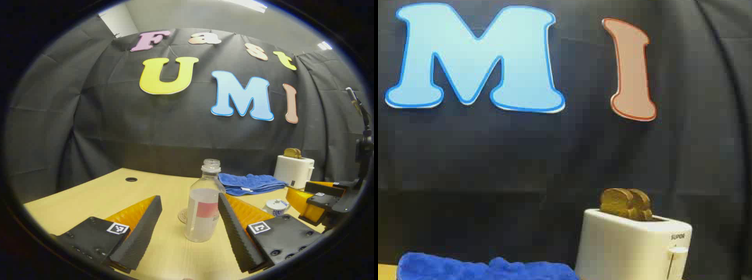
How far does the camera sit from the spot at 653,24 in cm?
86.5

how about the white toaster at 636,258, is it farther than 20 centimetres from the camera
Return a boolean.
True

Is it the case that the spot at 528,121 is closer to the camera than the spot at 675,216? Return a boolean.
True

